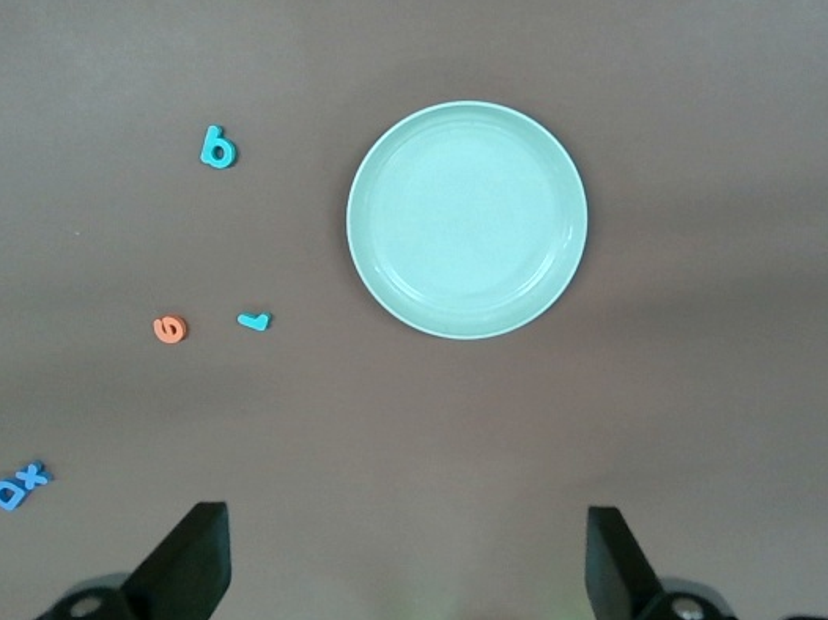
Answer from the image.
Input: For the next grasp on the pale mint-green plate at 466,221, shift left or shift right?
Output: right
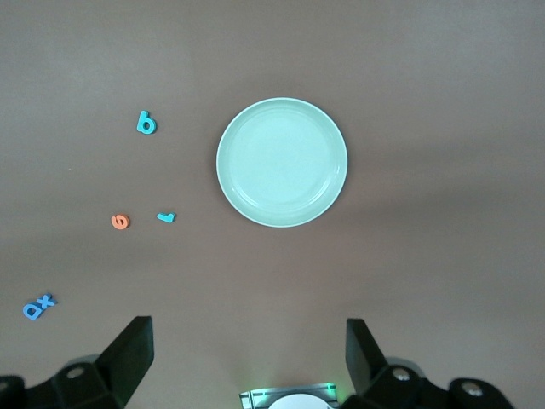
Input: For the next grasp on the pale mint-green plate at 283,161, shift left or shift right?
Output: right
